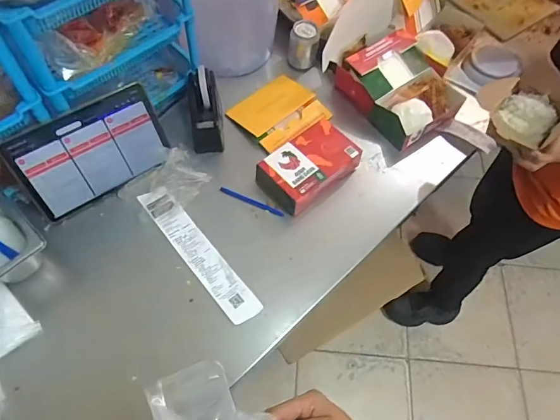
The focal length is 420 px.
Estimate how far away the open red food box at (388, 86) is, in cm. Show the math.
Opposite edges: (362, 48), (431, 130)
Physical size across the line of sight ~ 23.1 cm
Size in pixels = sqrt((431 - 362)**2 + (130 - 48)**2) = 107 px
Depth = focal length * physical size / size in pixels = 420 * 23.1 / 107 = 90.7 cm
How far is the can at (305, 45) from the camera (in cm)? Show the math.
Opposite edges: (306, 20), (300, 70)
Physical size across the line of sight ~ 11.4 cm
Size in pixels = sqrt((306 - 300)**2 + (70 - 20)**2) = 50 px
Depth = focal length * physical size / size in pixels = 420 * 11.4 / 50 = 95.8 cm
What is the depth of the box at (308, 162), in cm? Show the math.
Opposite edges: (267, 196), (345, 135)
Physical size across the line of sight ~ 19.3 cm
Size in pixels = sqrt((345 - 267)**2 + (196 - 135)**2) = 99 px
Depth = focal length * physical size / size in pixels = 420 * 19.3 / 99 = 81.9 cm
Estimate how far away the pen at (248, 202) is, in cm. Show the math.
Opposite edges: (219, 188), (284, 215)
Physical size across the line of sight ~ 13.5 cm
Size in pixels = sqrt((284 - 219)**2 + (215 - 188)**2) = 70 px
Depth = focal length * physical size / size in pixels = 420 * 13.5 / 70 = 81.0 cm
